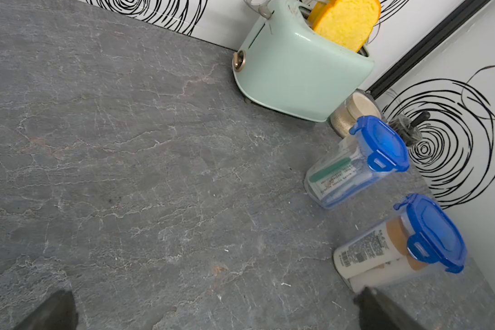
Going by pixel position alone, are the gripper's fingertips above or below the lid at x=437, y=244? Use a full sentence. In the picture, the gripper's fingertips are below the lid at x=437, y=244.
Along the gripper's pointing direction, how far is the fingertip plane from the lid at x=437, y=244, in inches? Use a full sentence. For the fingertips to be even with the lid at x=437, y=244, the arm must advance 7.6 inches.
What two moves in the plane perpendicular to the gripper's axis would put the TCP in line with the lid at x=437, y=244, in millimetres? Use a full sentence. In the end effector's frame, pointing the fingers straight at the lid at x=437, y=244 calls for a shift of 257 millimetres right and 183 millimetres down.
